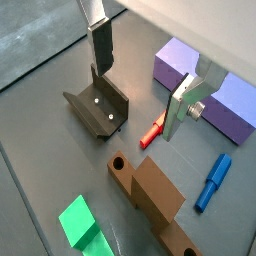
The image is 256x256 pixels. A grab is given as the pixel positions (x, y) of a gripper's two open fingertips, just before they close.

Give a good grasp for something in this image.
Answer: [[201, 172], [223, 194]]

